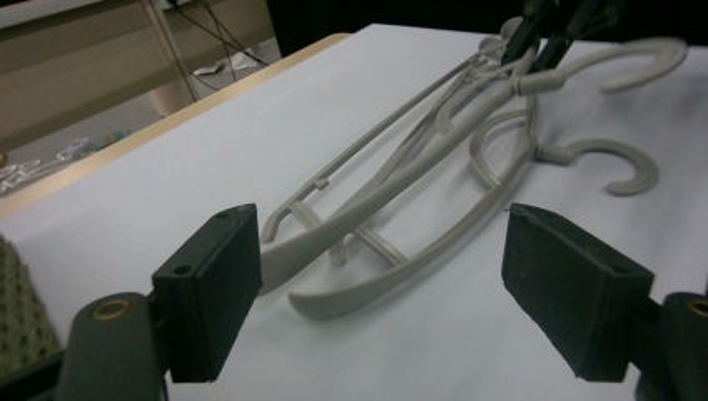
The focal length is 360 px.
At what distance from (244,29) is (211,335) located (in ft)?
6.059

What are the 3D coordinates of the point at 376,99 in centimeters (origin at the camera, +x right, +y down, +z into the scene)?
(2.6, -12.0, 43.0)

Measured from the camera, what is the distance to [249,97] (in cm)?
48.6

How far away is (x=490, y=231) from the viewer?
25.4cm

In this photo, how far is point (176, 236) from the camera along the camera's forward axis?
29.4cm

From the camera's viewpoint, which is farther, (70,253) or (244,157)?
(244,157)

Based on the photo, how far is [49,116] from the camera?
132.5cm

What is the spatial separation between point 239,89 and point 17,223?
1.065 ft

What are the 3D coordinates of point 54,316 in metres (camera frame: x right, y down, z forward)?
(-0.207, 0.080, 0.248)

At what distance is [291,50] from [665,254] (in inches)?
59.48

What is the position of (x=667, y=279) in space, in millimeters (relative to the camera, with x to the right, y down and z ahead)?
(181, 46, 208)

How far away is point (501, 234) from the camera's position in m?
0.251

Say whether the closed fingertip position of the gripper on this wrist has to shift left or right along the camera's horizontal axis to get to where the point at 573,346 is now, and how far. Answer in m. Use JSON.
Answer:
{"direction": "right", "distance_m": 0.036}

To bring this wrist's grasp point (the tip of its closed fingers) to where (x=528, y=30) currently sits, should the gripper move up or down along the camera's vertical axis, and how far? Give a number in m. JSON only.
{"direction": "up", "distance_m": 0.143}

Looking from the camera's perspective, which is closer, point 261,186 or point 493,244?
point 493,244

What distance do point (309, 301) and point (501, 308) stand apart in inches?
4.39

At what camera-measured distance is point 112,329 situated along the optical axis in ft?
0.190

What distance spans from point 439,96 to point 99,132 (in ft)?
7.018

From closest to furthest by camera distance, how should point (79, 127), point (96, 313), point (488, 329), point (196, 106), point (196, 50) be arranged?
point (96, 313)
point (488, 329)
point (196, 106)
point (196, 50)
point (79, 127)

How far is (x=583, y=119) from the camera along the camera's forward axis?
1.114 feet

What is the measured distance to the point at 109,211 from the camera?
33.4 centimetres

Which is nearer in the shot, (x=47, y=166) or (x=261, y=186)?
(x=261, y=186)

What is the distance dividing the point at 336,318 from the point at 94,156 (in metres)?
0.436

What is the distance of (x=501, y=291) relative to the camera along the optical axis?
21.7 centimetres

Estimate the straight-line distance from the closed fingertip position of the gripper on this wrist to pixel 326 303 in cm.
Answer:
11.3

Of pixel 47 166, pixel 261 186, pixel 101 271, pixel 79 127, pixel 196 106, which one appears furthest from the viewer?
pixel 79 127

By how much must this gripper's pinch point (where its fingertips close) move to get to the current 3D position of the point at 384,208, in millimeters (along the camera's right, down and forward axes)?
(15, -2, 173)
